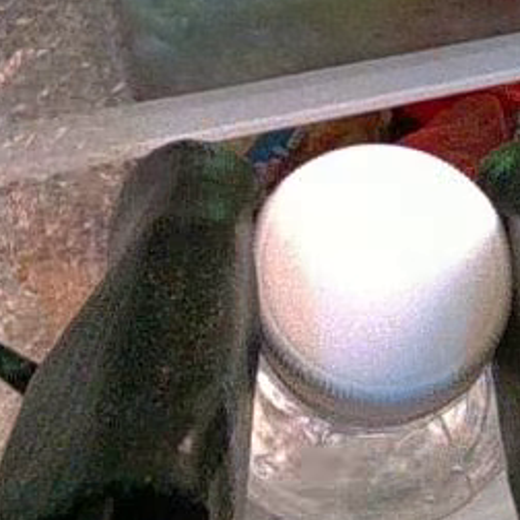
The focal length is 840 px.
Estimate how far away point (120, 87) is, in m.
0.338
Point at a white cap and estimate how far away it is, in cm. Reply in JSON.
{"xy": [380, 244], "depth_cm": 8.2}
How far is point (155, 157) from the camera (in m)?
0.093
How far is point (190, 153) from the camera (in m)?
0.093
